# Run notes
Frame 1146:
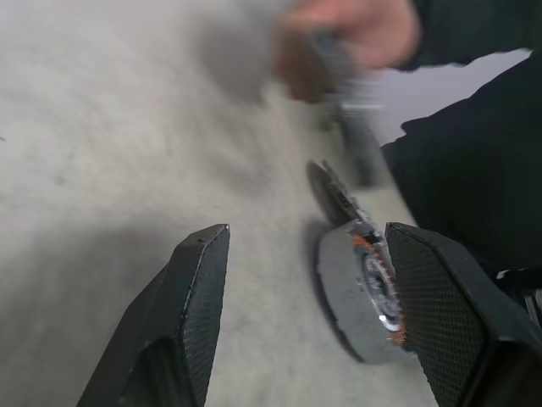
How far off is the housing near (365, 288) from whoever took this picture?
18.8 cm
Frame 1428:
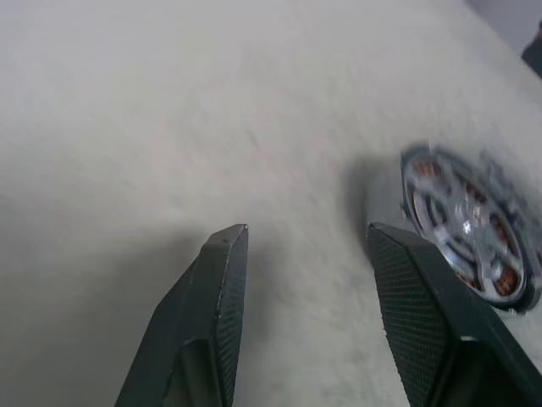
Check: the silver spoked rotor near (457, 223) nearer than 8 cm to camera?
nope
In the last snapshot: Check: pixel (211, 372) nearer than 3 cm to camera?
nope
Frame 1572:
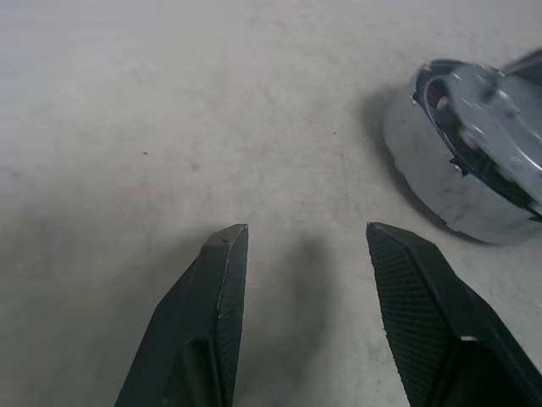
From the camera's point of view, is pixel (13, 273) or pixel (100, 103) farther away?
pixel (100, 103)
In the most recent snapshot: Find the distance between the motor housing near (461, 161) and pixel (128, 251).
12.6 cm
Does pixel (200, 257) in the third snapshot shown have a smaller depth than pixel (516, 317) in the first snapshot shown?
nope
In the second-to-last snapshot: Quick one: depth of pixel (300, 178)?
16.4 cm
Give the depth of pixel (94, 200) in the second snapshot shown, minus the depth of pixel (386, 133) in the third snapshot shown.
-4.7 cm
